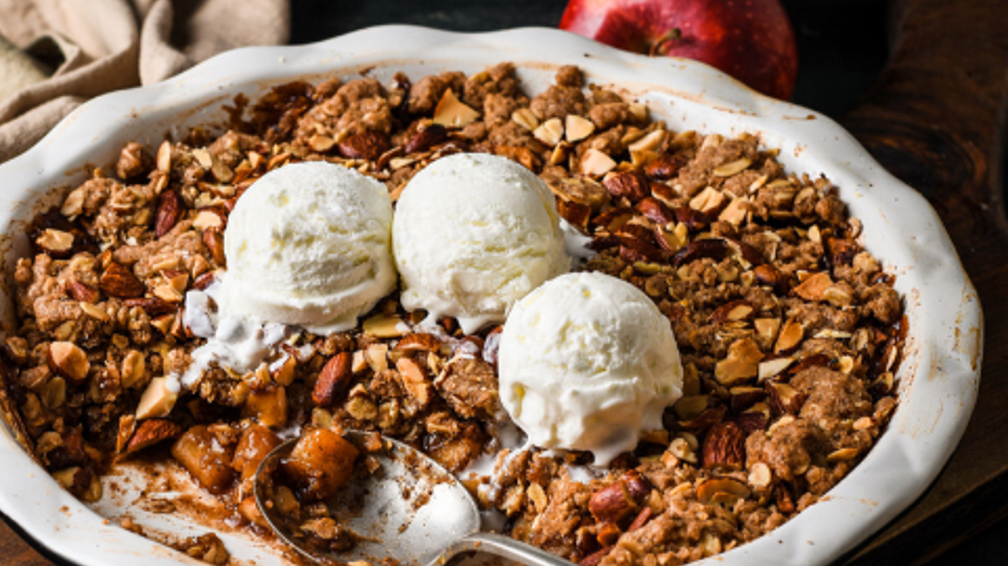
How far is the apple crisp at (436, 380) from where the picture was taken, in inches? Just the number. 25.3
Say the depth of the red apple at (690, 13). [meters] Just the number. 0.766
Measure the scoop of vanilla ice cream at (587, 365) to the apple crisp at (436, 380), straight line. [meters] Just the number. 0.052
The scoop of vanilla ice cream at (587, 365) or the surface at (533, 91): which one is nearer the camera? scoop of vanilla ice cream at (587, 365)
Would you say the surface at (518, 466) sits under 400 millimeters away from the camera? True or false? False
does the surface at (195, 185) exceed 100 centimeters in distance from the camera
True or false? False
